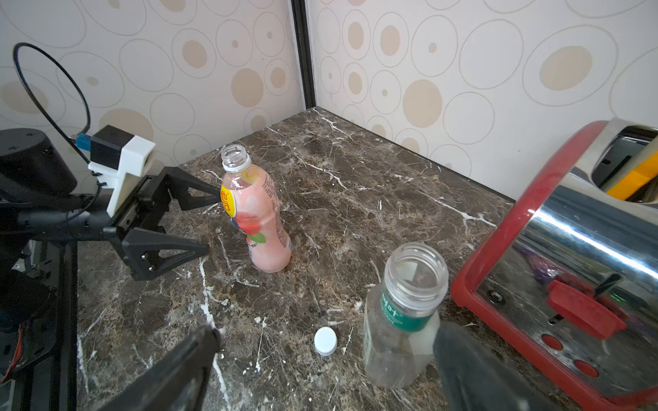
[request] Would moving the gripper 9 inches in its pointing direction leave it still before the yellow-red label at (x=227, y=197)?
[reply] nope
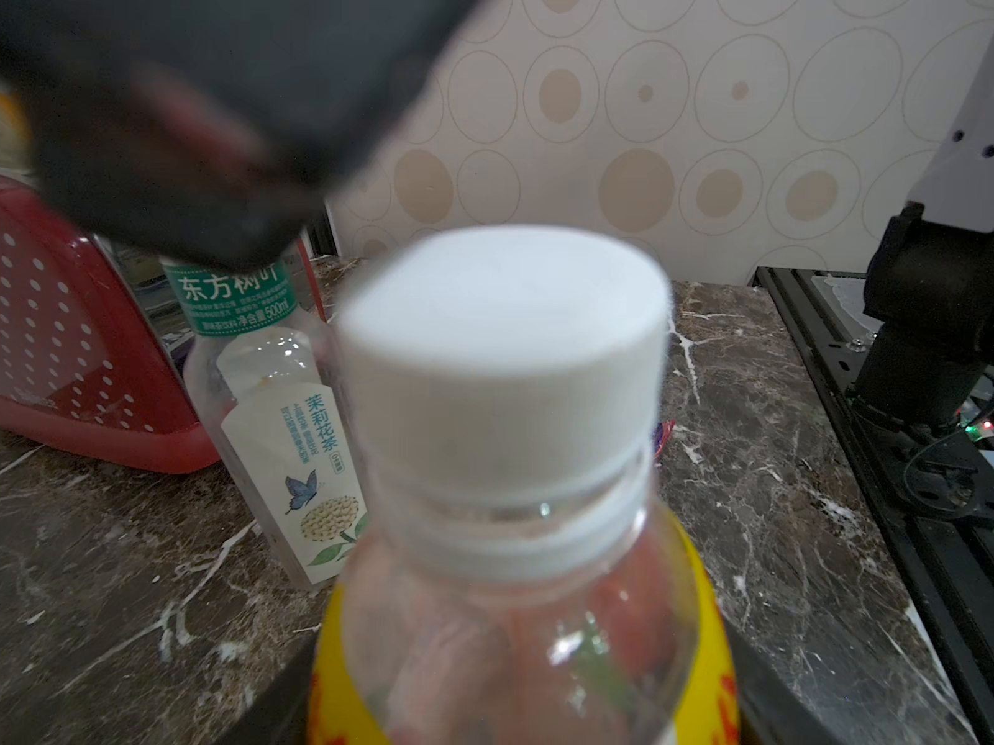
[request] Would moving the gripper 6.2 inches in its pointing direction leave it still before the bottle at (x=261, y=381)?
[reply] nope
